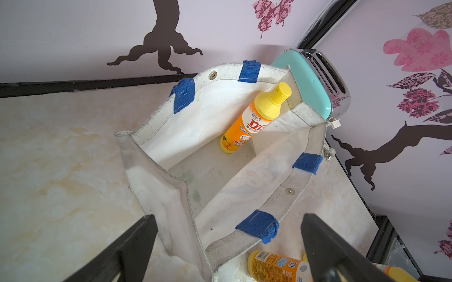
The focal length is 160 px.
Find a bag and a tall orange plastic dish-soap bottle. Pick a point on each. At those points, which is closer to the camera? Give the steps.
Bag: at (248, 184), depth ≈ 25.7 cm
Tall orange plastic dish-soap bottle: at (262, 111), depth ≈ 29.0 cm
Compare the depths: 25.7 < 29.0
Closer: bag
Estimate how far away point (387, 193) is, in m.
0.62
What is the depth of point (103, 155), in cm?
32.5
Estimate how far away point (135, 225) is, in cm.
8.3
